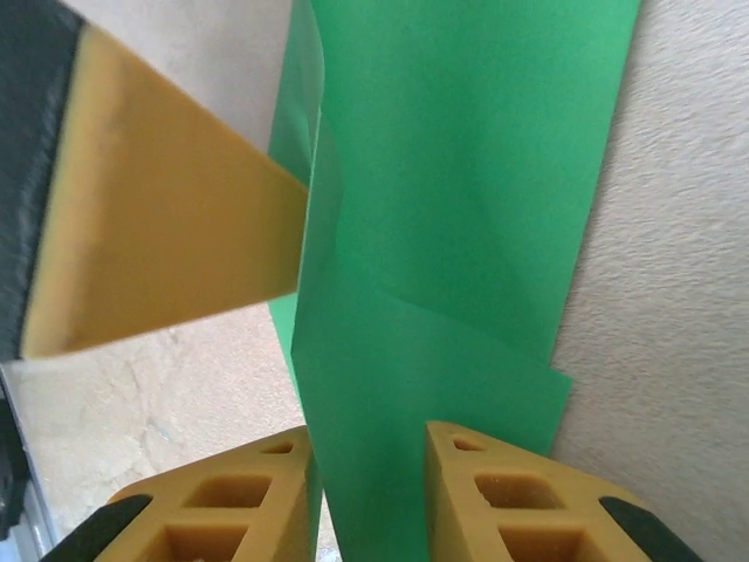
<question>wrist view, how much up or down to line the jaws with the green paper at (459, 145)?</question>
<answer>I'd say 5.4 cm up.</answer>
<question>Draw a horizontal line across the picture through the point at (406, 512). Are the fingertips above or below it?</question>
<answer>The fingertips appear above the point at (406, 512) in the picture.</answer>
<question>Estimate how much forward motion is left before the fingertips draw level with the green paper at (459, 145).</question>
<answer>Around 2.9 cm forward.</answer>
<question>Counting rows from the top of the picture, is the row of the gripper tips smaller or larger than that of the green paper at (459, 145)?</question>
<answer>The row number is larger for the gripper tips.</answer>
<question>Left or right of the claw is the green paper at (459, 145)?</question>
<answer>Right.</answer>
